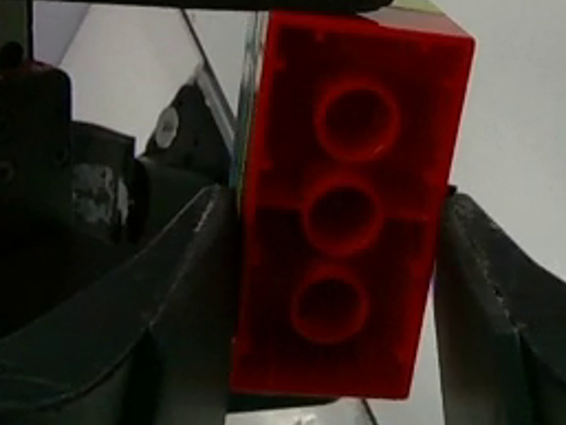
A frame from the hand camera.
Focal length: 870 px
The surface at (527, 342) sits 3 in from the camera.
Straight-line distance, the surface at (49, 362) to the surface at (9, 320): 4 in.
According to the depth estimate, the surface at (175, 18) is 26 in from the camera.
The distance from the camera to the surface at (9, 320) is 7 in.
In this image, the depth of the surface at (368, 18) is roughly 5 in.
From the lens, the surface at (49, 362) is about 3 in away.
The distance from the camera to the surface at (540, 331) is 3 in.
